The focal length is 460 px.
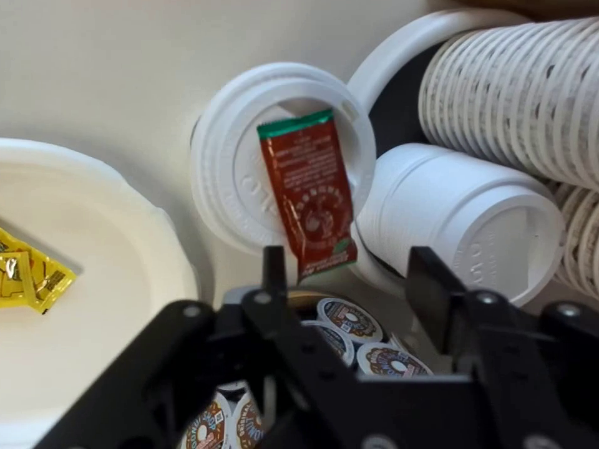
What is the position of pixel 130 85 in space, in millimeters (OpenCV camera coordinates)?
(-105, -87, 279)

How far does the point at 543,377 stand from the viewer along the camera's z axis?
0.300 feet

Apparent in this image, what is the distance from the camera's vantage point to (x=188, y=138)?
0.987ft

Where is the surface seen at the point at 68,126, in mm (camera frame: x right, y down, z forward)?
(-141, -60, 271)

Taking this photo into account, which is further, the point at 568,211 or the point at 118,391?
the point at 568,211

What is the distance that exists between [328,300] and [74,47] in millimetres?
236

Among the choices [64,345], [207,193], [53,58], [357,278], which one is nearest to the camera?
[207,193]

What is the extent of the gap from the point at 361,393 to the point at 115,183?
0.23 m

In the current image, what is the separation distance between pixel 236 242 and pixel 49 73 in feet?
0.53

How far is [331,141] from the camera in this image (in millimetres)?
203

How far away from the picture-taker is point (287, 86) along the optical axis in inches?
7.75

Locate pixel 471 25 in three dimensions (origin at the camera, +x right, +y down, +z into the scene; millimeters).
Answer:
(115, -135, 320)

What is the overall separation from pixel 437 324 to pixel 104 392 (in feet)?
0.33

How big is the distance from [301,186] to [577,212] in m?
0.18

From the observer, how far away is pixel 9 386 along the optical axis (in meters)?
0.30

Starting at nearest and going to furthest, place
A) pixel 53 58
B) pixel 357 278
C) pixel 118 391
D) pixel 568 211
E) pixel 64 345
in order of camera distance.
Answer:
pixel 118 391, pixel 53 58, pixel 568 211, pixel 64 345, pixel 357 278

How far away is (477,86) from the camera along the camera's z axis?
283 millimetres

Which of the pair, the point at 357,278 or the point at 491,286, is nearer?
the point at 491,286

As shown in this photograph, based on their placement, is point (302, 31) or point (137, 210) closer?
point (137, 210)

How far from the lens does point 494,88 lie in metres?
0.27

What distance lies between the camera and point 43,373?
1.012ft

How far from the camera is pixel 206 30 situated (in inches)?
11.29

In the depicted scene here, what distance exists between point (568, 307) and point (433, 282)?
0.119 ft
